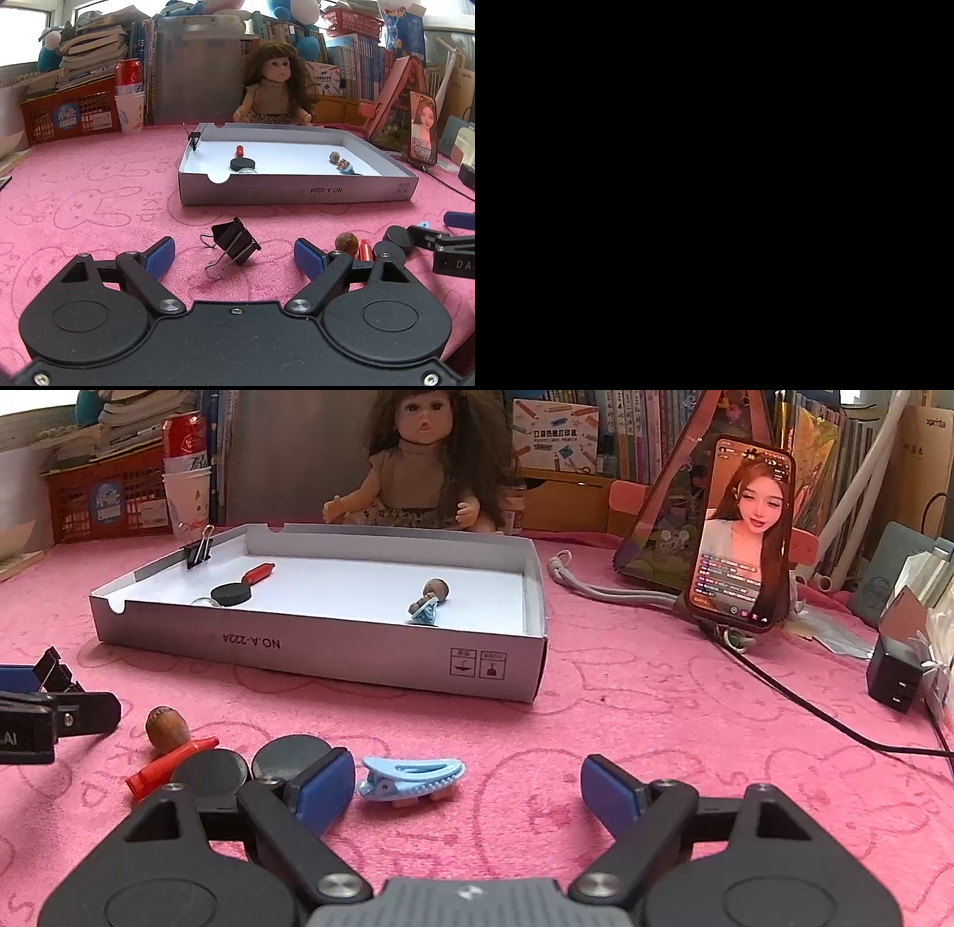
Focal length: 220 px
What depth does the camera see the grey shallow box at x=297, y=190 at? 21.7 cm
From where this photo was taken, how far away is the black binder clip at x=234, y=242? 14.2 cm
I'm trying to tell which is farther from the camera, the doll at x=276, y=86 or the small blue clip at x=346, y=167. the doll
